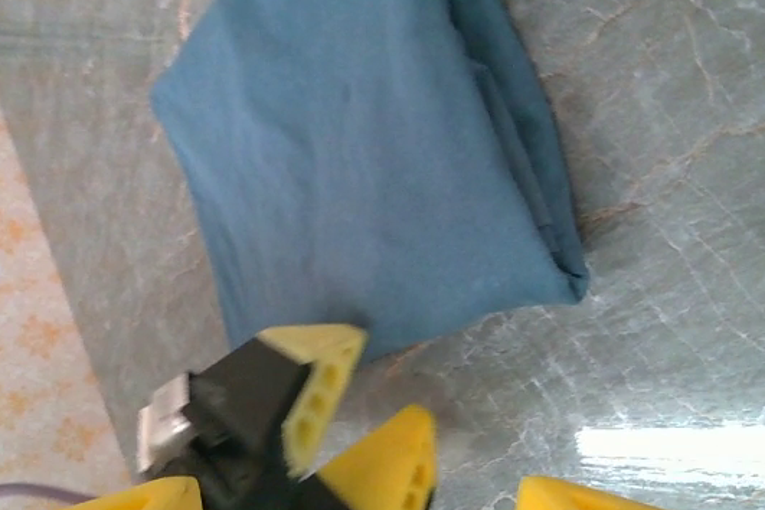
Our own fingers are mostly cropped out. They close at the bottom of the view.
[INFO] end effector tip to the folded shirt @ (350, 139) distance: 7.6 inches.
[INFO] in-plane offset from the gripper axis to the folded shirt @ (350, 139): Left 0.1 inches, then up 0.9 inches.
